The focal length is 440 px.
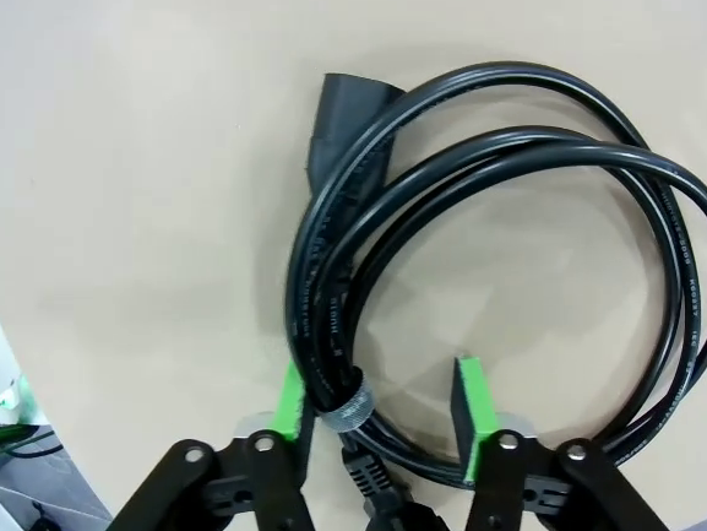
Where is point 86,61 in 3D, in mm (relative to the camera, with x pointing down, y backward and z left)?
(-72, -126, 95)

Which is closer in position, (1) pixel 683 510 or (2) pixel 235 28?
(2) pixel 235 28

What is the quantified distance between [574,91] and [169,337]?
0.533 feet

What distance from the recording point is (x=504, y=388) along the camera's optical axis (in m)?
0.15

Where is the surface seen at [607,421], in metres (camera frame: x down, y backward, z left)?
(0.065, -0.157, -0.106)

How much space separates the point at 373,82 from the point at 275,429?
0.10 metres

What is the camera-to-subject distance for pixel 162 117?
131mm

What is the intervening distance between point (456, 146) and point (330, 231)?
0.04 m

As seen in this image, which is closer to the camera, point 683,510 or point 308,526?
point 308,526

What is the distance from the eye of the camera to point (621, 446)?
147 millimetres

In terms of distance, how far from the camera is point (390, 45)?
0.12m

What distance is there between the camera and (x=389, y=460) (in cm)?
15.6

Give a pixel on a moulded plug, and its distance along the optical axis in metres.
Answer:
(344, 112), 0.115 metres

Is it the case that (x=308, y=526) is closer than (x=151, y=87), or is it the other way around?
(x=308, y=526)

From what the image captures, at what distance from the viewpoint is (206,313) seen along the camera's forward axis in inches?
6.02

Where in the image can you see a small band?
[352,415]

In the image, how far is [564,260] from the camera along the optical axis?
13.7 cm

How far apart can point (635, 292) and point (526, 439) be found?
0.07 metres

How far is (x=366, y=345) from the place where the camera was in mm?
152
